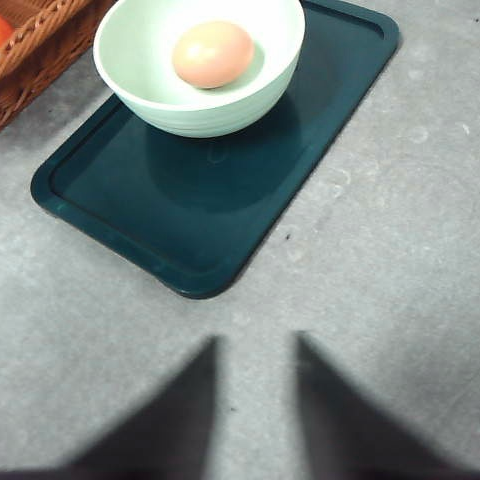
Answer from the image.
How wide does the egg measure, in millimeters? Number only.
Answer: 52
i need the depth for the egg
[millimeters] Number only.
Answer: 300
